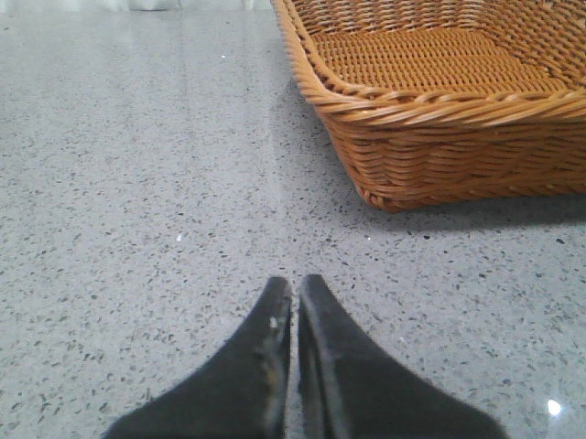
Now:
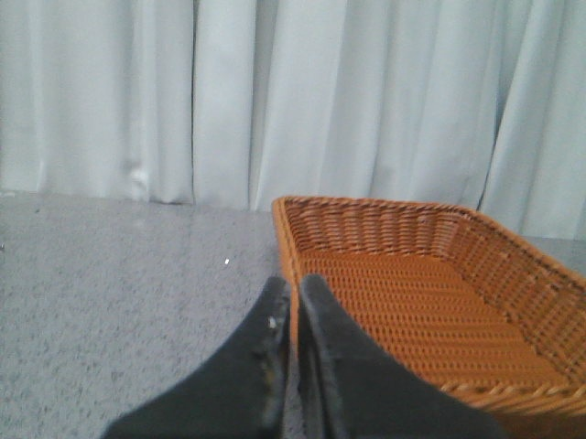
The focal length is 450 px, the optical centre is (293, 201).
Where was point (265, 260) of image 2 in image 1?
[266, 52]
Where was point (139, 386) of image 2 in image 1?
[137, 166]
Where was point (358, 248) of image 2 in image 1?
[373, 27]
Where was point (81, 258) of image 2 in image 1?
[59, 65]
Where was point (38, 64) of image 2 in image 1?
out of view
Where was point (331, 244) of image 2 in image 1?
[342, 25]
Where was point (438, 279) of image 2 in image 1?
[466, 47]
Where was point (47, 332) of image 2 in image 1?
[30, 129]
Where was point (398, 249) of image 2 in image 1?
[420, 24]
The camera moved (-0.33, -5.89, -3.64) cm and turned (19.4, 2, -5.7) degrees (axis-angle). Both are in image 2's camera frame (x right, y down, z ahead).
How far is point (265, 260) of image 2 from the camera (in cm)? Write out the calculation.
Match in image 1: (266, 52)
Lens distortion: small
Corrected for the turn = (266, 52) rotated by (-19.4, -2, 5.7) degrees = (259, 207)
Shift in y = 207 - 260 = -53 px
Pixels from centre = 207 - 201 = 6 px
Depth = (focal length * move down - pixels from centre * move ahead) / shift = (450 * (-5.89) - 6 * (-3.64)) / (-53) = (-2650.5 - (-21.84)) / (-53) = -2628.66 / (-53) = 49.6 cm
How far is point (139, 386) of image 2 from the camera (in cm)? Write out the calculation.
Match in image 1: (137, 166)
Lens distortion: small
Corrected for the turn = (137, 166) rotated by (-19.4, -2, 5.7) degrees = (111, 304)
Shift in y = 304 - 386 = -82 px
Pixels from centre = 304 - 201 = 103 px
Depth = (focal length * move down - pixels from centre * move ahead) / shift = (450 * (-5.89) - 103 * (-3.64)) / (-82) = (-2650.5 - (-374.92)) / (-82) = -2275.58 / (-82) = 27.8 cm
